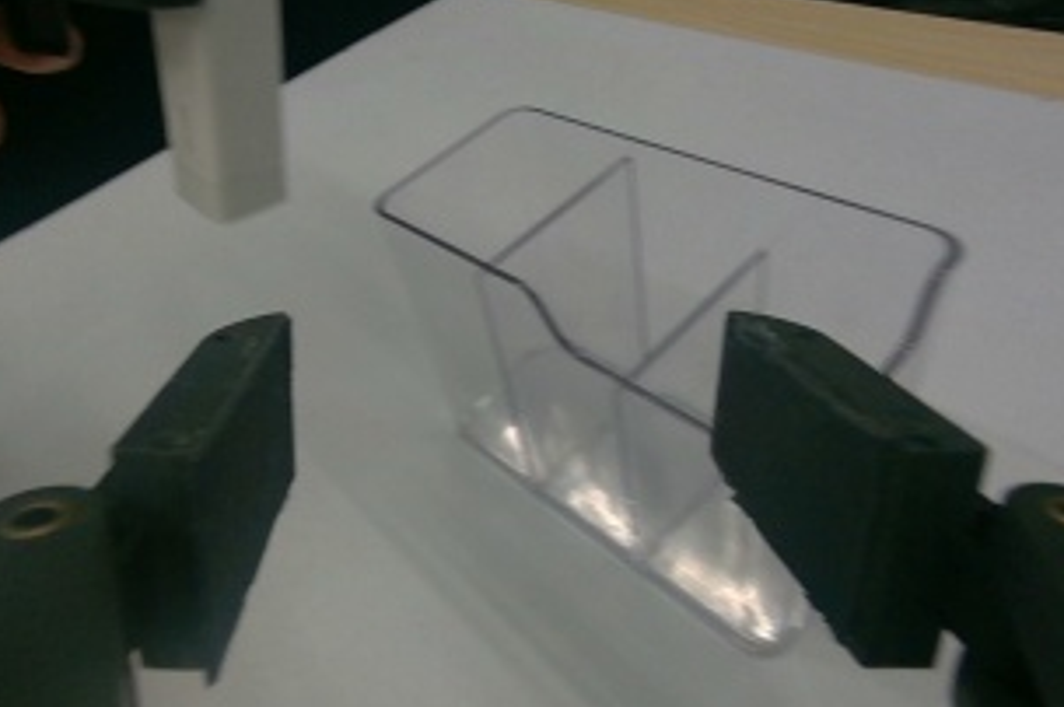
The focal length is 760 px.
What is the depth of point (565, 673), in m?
0.206
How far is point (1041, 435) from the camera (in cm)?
22.0
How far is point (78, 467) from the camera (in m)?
0.315
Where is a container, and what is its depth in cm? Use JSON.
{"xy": [582, 243], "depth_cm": 20.7}
